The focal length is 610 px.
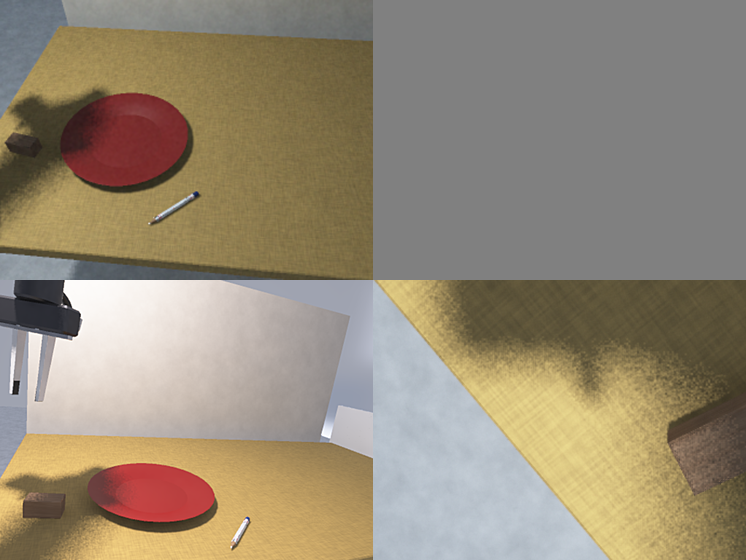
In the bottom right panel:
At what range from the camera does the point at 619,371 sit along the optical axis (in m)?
0.307

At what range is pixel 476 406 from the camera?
3.742ft

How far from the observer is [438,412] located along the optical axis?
1.155 metres

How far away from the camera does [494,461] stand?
1.154 m

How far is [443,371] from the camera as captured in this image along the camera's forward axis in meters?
1.138

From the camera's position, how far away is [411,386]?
1.155 meters

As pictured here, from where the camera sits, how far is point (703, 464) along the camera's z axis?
0.277 m
